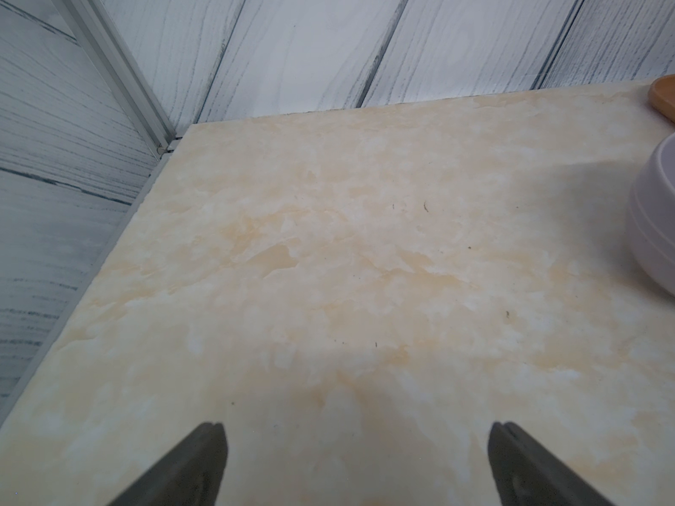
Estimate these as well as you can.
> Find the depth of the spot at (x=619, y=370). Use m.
approx. 0.149 metres
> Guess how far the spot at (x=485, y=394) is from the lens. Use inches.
approx. 5.9 inches
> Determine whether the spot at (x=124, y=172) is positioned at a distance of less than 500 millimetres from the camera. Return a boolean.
true
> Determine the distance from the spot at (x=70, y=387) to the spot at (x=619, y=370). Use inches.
approx. 12.9 inches
